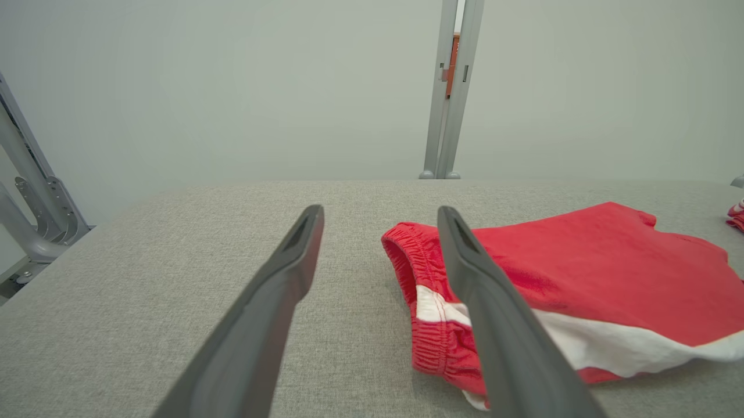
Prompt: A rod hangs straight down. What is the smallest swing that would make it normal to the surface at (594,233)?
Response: 20 degrees

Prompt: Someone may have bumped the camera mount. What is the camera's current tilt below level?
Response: 34 degrees

